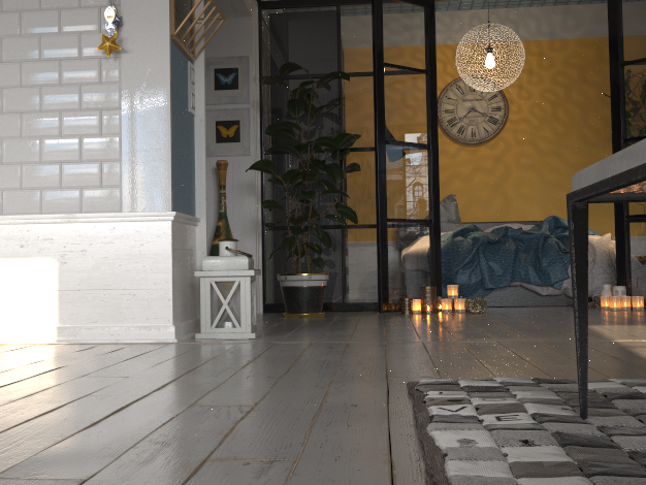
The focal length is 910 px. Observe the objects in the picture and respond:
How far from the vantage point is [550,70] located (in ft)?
31.0

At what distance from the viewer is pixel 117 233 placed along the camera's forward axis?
4.16m

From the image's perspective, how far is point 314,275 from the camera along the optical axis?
609cm

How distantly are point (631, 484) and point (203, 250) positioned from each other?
3.57m

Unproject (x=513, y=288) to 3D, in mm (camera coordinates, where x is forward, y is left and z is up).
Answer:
(7281, -1490, -359)

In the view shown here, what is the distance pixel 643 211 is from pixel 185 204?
3.65m

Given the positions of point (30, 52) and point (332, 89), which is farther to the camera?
point (332, 89)

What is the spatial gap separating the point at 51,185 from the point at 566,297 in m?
4.47

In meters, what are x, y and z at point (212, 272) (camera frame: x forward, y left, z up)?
(4.30, 0.53, -0.14)

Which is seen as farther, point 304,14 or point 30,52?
point 304,14

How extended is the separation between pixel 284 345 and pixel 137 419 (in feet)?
6.28

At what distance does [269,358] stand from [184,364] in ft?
1.16

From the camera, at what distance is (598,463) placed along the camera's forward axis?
1.42 m

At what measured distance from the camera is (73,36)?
4.17m

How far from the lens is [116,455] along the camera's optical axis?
5.29ft

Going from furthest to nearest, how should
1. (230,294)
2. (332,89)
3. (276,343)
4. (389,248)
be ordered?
(332,89)
(389,248)
(230,294)
(276,343)

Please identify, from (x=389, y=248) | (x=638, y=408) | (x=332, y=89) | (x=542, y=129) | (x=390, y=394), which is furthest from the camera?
(x=542, y=129)

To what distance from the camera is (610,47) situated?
680cm

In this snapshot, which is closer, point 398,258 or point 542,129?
point 398,258

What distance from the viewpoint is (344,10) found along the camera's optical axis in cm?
693

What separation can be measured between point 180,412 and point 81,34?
260cm

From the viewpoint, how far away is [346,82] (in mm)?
6912

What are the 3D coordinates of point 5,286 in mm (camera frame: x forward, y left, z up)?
(4182, 1480, -205)
